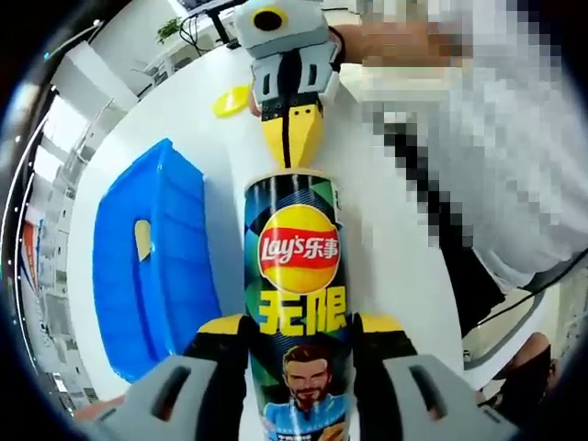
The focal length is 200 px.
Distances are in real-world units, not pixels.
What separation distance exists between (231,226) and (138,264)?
16.9cm

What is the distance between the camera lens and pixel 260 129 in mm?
211

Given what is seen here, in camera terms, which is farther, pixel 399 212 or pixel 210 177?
pixel 210 177

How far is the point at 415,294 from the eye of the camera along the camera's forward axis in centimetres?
13.1

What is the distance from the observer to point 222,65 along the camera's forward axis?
31.2 cm

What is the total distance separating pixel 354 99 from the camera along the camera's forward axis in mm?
199

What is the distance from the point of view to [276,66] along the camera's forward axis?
0.137 m

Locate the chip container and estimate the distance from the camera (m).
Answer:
(296, 303), 0.085 m

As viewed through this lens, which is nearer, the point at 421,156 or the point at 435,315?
the point at 435,315

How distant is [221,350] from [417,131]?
25.1cm

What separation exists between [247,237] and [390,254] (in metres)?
0.111

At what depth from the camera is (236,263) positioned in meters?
0.170

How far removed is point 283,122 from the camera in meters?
0.138

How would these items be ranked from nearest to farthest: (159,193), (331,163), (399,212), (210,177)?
(159,193)
(399,212)
(331,163)
(210,177)

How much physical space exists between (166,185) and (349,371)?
189 mm

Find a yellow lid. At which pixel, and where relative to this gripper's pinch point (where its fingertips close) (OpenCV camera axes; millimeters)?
[231,100], offset (-104, -240, 116)

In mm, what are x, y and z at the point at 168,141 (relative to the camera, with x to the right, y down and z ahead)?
(-125, -78, 140)

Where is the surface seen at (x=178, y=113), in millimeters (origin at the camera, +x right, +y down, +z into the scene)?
(-241, -220, 282)

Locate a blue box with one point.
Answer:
[152, 266]

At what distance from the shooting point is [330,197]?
0.358ft
